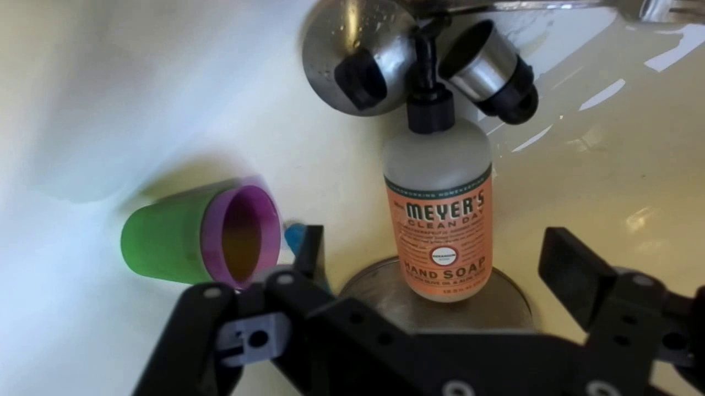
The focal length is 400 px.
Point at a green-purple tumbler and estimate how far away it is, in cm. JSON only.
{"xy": [171, 241], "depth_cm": 27.7}
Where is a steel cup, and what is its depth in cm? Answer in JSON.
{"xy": [480, 66], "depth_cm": 20.2}
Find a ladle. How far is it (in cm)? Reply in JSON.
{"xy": [327, 45], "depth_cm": 21.6}
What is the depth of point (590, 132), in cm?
26.0
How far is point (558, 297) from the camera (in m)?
0.15
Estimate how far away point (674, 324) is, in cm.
11.1
